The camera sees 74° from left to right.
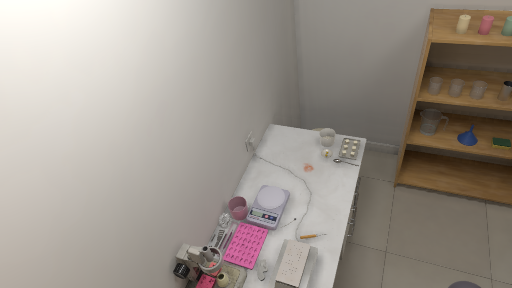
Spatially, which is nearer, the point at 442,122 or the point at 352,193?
the point at 352,193

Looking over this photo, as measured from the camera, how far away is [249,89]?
1.808 meters

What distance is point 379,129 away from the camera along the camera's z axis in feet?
8.975

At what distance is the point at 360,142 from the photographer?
1953mm

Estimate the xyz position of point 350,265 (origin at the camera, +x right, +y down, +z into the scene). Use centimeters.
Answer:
(61.8, 79.5, 223.7)

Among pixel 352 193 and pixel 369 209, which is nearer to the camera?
pixel 352 193

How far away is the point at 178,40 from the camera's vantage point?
3.823ft

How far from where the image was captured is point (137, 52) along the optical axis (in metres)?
0.993

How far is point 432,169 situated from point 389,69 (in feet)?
2.809

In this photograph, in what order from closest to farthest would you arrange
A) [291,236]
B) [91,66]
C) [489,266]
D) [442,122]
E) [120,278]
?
[91,66]
[120,278]
[291,236]
[489,266]
[442,122]

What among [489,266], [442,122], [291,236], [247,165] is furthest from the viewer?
[442,122]

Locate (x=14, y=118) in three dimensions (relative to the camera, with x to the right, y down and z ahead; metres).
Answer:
(-0.493, -0.052, 0.698)

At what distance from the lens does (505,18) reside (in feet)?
5.868

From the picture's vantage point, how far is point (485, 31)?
1.694 metres

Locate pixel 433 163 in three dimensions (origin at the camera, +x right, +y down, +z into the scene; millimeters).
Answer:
(1364, 150, 2627)

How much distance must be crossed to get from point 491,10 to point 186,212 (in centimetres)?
192.3

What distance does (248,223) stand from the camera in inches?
66.69

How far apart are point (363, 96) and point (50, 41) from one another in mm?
2223

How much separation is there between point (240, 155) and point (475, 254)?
64.88 inches

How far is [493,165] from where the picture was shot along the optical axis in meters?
2.539

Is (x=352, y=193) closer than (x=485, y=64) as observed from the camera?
Yes

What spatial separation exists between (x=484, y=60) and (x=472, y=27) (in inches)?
15.92

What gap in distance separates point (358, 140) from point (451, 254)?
39.89 inches
